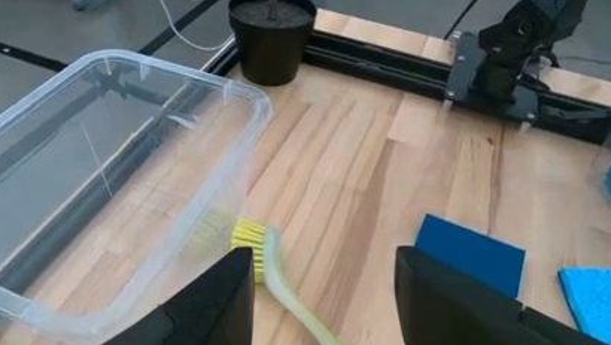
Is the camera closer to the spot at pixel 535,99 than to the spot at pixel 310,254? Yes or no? No
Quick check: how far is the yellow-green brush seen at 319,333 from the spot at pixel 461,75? 18 inches
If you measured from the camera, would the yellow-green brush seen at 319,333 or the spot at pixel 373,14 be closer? The yellow-green brush seen at 319,333
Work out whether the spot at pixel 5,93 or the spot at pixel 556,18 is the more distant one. The spot at pixel 5,93
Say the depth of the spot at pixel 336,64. 29 inches
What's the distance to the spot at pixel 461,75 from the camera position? 28 inches
